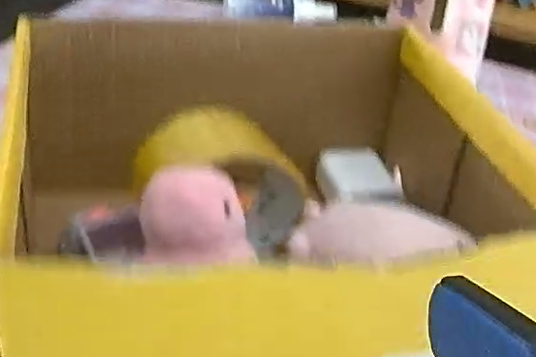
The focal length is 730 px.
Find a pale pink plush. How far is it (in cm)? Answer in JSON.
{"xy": [190, 209], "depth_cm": 30.6}
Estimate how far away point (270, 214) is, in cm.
35.4
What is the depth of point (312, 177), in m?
0.468
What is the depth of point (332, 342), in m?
0.249
